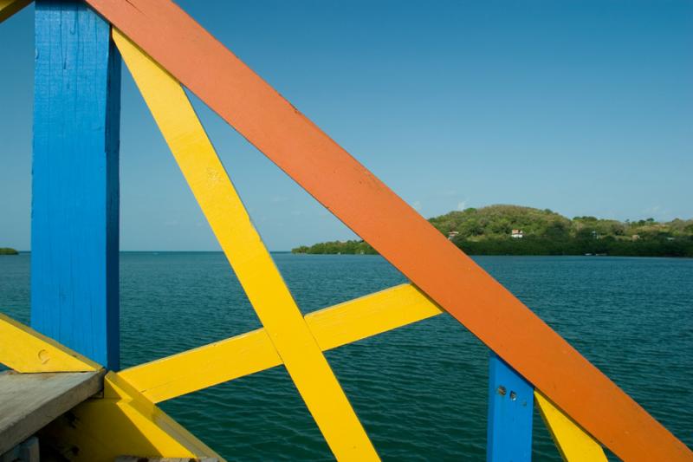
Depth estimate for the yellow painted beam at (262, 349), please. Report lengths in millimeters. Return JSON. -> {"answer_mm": 938}
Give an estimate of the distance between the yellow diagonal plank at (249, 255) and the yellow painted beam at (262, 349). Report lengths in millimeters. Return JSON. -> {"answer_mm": 170}
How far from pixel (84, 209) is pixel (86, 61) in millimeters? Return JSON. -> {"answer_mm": 290}
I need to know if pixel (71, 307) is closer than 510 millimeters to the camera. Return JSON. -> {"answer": false}
